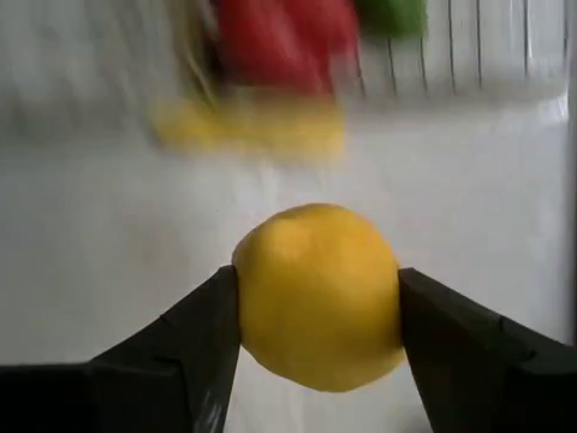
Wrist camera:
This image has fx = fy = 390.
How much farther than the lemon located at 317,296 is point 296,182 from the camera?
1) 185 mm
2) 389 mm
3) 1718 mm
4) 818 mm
1
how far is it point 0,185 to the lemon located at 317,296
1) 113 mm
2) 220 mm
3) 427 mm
2
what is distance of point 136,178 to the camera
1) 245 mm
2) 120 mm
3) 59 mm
1
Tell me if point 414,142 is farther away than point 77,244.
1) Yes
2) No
1
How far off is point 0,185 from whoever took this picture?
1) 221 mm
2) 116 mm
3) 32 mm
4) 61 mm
1
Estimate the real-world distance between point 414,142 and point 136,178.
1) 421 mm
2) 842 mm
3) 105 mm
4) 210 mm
4
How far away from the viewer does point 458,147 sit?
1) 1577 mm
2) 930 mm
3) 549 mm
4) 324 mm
4
